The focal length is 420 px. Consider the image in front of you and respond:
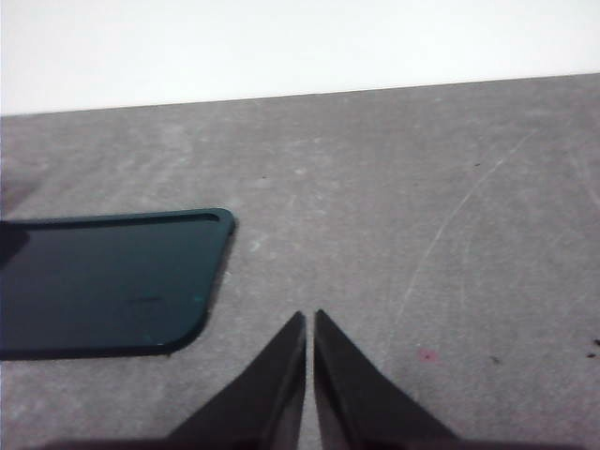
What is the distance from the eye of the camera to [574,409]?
213mm

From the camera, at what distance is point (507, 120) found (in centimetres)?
53.3

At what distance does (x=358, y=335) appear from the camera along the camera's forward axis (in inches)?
10.48

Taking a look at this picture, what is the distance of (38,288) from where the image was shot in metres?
0.328

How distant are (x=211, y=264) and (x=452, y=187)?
0.238 meters

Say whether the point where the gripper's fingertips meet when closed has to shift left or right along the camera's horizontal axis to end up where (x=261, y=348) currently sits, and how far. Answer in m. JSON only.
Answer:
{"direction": "left", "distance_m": 0.030}

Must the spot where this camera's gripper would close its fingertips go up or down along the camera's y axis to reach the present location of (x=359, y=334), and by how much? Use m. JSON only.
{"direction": "down", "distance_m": 0.040}

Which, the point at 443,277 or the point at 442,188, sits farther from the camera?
the point at 442,188

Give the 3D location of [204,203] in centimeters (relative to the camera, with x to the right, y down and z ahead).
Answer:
(-10.3, -2.0, 42.3)

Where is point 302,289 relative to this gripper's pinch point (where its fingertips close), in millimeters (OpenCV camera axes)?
(-5, 18, 183)

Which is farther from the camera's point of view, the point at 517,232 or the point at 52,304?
the point at 517,232

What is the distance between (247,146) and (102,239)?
22.0 centimetres

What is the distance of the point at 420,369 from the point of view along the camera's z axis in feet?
0.790

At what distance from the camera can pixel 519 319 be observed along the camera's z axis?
266 millimetres

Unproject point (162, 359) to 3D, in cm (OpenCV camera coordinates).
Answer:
(-9.0, 8.4, 26.4)

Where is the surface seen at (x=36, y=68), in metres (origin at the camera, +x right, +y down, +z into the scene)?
(-0.442, -0.253, 0.691)

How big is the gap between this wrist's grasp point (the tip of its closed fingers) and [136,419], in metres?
0.162

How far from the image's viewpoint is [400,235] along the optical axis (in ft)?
1.149

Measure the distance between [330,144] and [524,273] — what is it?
0.284 meters

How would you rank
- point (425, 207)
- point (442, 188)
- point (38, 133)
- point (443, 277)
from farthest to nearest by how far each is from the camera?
point (38, 133) > point (442, 188) > point (425, 207) > point (443, 277)

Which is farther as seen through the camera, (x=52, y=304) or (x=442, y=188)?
(x=442, y=188)

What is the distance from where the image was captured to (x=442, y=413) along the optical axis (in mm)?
218

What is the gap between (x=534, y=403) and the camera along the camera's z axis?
0.218 m

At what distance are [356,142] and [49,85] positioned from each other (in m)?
0.540

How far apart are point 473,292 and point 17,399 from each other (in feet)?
0.956

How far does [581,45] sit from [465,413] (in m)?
0.639

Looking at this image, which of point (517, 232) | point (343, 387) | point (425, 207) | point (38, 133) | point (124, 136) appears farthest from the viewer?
point (38, 133)
